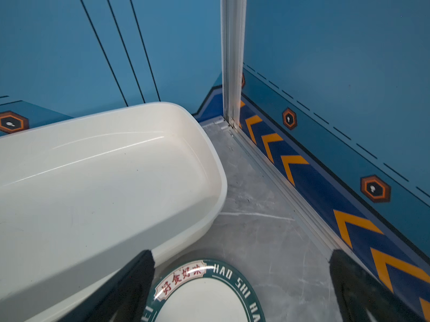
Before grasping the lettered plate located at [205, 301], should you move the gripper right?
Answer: nope
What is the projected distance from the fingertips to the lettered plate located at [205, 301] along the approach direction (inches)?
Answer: roughly 3.4in
